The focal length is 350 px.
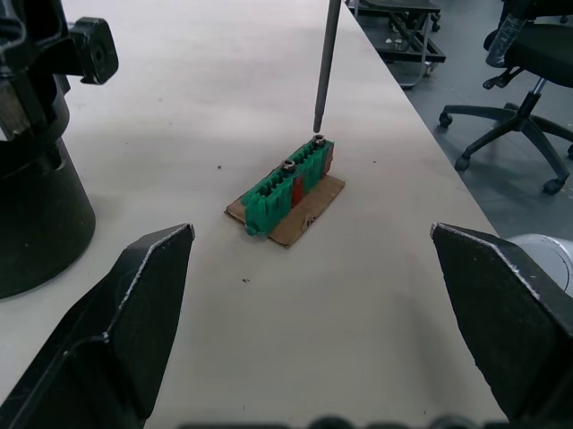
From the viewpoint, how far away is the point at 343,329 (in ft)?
0.320

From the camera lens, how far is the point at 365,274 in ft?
0.365

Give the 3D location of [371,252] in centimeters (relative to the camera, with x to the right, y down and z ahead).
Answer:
(2.8, 1.3, 11.8)

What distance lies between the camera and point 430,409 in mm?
83

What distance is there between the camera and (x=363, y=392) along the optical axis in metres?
0.086

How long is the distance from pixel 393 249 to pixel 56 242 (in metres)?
0.103

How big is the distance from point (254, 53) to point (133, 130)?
11.7 centimetres

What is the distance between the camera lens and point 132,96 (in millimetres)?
187

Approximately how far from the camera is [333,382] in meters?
0.087

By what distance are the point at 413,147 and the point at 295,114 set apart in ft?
0.200

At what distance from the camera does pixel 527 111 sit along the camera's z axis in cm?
120.7

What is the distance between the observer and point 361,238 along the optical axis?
0.404ft

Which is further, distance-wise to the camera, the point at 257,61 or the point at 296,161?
the point at 257,61

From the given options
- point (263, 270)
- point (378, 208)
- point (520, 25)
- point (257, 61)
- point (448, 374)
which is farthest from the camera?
point (520, 25)

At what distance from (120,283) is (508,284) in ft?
0.241

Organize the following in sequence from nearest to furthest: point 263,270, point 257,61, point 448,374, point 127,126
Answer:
1. point 448,374
2. point 263,270
3. point 127,126
4. point 257,61

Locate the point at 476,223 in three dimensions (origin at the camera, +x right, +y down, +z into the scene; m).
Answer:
(0.070, 0.004, 0.129)

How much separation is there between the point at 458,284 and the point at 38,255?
109 millimetres

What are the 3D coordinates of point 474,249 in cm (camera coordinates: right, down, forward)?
(4.3, 0.8, 7.9)

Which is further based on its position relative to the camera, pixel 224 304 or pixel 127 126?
pixel 127 126

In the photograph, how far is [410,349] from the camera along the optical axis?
9.4 cm

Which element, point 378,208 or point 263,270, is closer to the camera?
point 263,270

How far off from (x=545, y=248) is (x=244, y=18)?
320 mm
